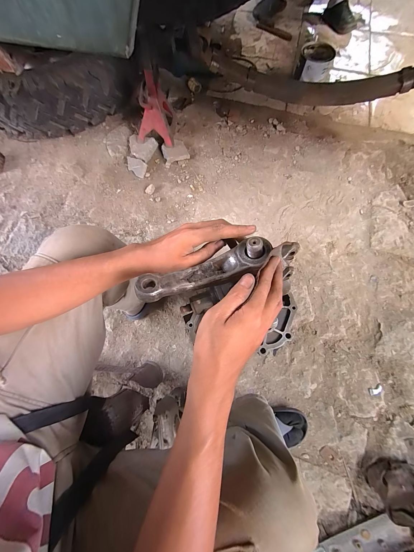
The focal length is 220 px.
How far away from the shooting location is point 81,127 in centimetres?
99.8

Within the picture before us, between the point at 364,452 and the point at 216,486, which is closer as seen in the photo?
the point at 216,486

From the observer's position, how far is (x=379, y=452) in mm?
639

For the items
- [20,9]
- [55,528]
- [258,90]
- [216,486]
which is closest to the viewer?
[216,486]

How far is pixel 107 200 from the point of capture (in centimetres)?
94.9

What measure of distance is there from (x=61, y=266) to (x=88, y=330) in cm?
14.1

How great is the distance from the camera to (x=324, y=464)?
0.641 m

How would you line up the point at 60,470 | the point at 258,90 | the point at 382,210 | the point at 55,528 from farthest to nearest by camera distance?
the point at 382,210
the point at 258,90
the point at 60,470
the point at 55,528

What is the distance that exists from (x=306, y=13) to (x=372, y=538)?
2.388 m

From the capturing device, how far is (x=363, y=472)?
621mm

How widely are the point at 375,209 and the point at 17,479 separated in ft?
3.942

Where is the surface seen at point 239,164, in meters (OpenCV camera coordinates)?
(0.142, -0.493, 0.970)

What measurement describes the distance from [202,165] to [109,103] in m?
0.493

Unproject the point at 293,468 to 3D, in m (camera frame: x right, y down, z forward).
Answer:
(0.114, 0.252, 0.288)

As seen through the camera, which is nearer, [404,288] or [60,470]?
[60,470]

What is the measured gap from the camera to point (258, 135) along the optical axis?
101.2 centimetres

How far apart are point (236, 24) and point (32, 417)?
202.1 centimetres

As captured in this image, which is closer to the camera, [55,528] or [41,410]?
[55,528]

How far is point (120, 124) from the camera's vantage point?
1054 mm

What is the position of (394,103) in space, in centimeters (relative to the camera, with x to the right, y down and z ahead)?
(89.3, -82.3, 104.5)

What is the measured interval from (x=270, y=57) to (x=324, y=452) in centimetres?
181.6

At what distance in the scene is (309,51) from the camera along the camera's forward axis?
1.001 meters

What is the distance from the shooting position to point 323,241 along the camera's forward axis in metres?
0.871
